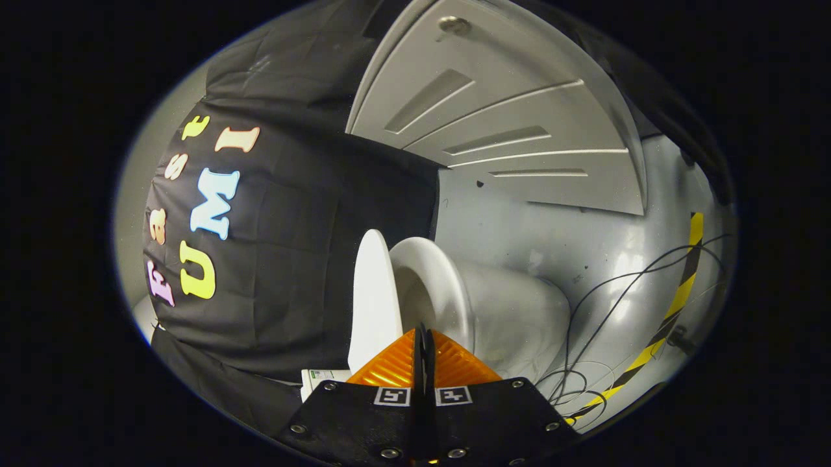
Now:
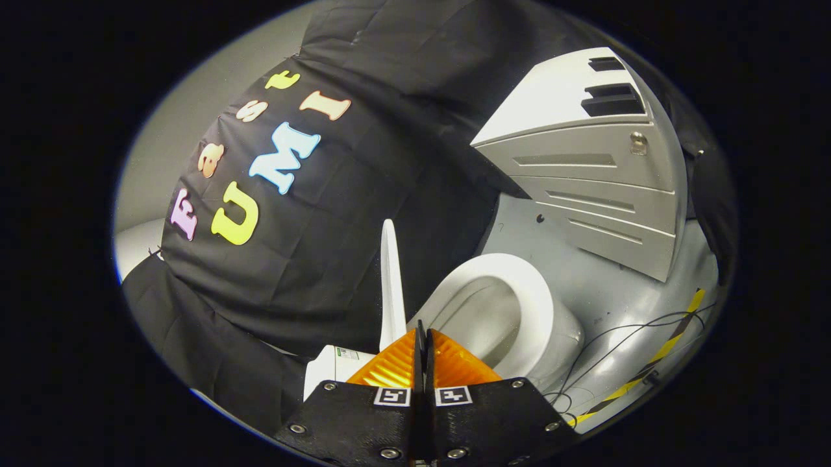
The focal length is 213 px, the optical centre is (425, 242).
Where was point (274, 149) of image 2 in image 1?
[203, 198]
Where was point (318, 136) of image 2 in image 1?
[237, 172]
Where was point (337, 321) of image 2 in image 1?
[320, 343]
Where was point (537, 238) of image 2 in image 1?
[483, 204]
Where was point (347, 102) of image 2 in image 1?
[256, 130]
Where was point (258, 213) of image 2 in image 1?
[212, 264]
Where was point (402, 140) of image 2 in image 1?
[316, 150]
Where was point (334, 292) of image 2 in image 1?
[307, 317]
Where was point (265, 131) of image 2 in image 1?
[191, 183]
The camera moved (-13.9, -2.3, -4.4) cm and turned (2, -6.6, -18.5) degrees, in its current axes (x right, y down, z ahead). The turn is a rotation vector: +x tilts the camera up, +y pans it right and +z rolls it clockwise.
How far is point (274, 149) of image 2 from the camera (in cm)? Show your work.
Same point in image 1: (203, 198)
Lens distortion: too large to triangulate
Depth by eye ≈ 77.7 cm
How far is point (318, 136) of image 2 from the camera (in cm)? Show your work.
Same point in image 1: (237, 172)
Lens distortion: too large to triangulate
Depth by eye ≈ 85.5 cm
